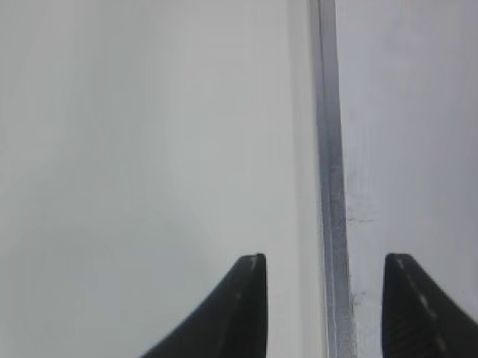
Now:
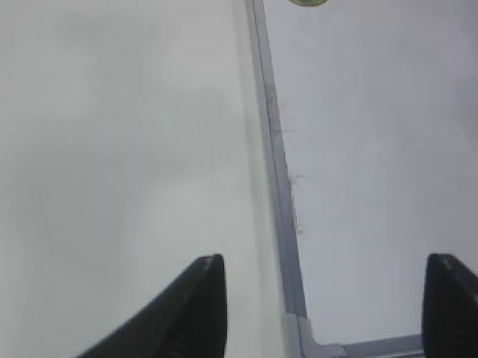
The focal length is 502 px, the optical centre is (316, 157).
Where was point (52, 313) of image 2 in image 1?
out of view
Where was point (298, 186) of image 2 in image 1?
[361, 304]
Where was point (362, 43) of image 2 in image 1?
[477, 67]
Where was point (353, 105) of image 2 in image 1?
[451, 177]
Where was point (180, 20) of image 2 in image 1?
[210, 18]
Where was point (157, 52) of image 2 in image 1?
[176, 74]
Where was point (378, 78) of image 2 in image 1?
out of view
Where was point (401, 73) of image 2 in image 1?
out of view
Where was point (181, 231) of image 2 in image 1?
out of view
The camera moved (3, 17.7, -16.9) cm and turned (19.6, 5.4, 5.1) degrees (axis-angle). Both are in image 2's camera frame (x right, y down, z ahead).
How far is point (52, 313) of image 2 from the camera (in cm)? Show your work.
In image 1: out of view, so can't triangulate
Depth ≈ 38.3 cm
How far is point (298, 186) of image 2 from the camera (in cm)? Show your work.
In image 1: (361, 304)
Lens distortion: small
Without the rotation = (361, 304) rotated by (-19.6, -5.4, -5.1) degrees = (341, 515)
Parallax in y = 515 - 186 = 329 px
Pixels from centre = 515 - 157 = 358 px
Depth = (focal length * move down - pixels from centre * move ahead) / parallax = (502 * 17.7 - 358 * (-16.9)) / 329 = (8885.4 - (-6050.2)) / 329 = 14935.6 / 329 = 45.4 cm
